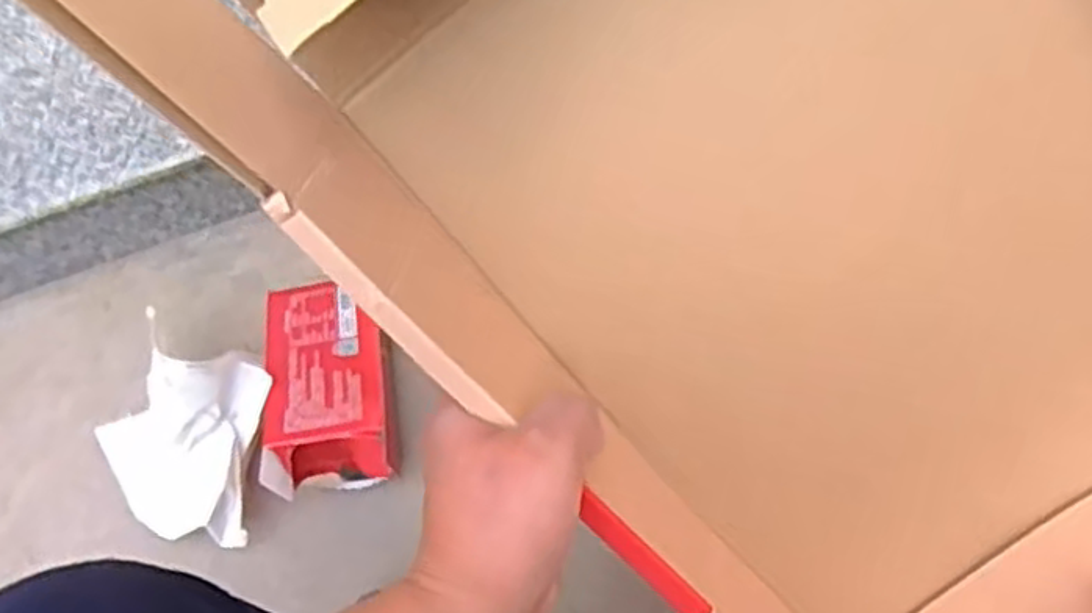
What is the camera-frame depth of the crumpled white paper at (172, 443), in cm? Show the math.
Edges: (147, 307), (243, 546)
True span parallel to the image plane ≈ 22.4 cm
Apparent span = √((243 - 147)² + (546 - 307)²) = 258 px
Focal length ≈ 970 px
Depth = focal length × true span / apparent span = 970 × 22.4 / 258 = 84.2 cm
